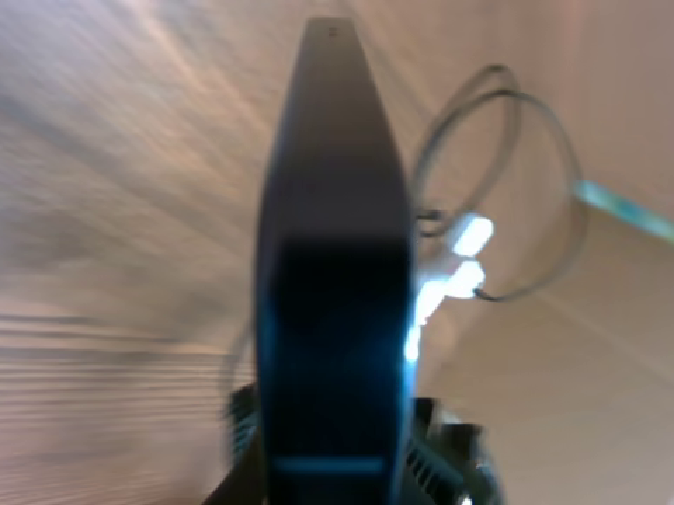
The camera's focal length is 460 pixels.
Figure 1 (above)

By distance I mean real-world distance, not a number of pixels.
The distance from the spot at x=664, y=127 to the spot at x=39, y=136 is 0.737 m.
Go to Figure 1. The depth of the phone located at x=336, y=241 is 0.045 m.
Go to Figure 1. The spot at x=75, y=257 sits 0.249 m from the camera.
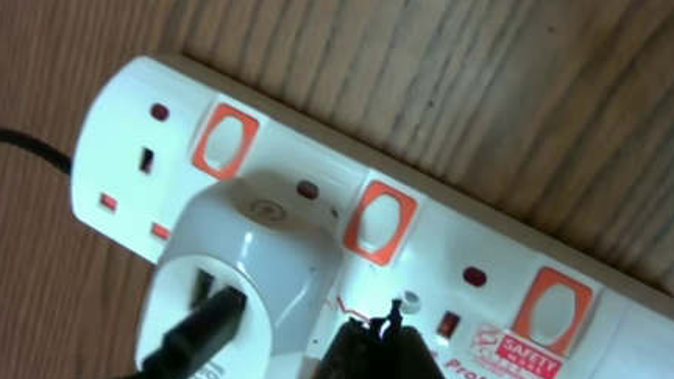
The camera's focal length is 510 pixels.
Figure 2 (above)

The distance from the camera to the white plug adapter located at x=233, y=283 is 0.127 m.
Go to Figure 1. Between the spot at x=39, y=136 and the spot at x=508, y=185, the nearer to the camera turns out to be the spot at x=39, y=136.
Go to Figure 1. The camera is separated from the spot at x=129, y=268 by 0.278 m.
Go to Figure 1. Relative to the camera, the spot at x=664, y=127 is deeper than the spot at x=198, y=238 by 0.328 m.
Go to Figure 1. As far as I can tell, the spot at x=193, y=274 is 0.318 m from the camera.
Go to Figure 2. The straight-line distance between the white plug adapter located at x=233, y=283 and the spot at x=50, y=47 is 0.140 m.
